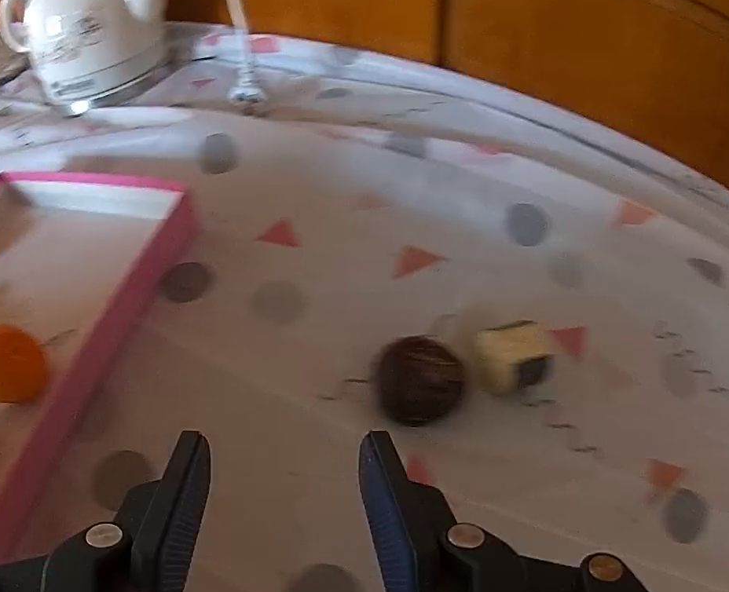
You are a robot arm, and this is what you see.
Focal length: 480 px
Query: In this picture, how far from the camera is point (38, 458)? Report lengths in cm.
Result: It's roughly 17.0 centimeters from the lens.
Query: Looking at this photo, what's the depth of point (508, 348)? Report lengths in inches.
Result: About 8.7 inches from the camera.
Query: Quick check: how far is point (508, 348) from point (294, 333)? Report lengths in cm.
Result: approx 10.9 centimeters
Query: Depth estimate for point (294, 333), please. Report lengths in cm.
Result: Around 24.9 centimeters.
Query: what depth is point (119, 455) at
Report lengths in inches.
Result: Point (119, 455) sits about 7.7 inches away.
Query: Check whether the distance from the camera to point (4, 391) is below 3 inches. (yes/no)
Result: No.
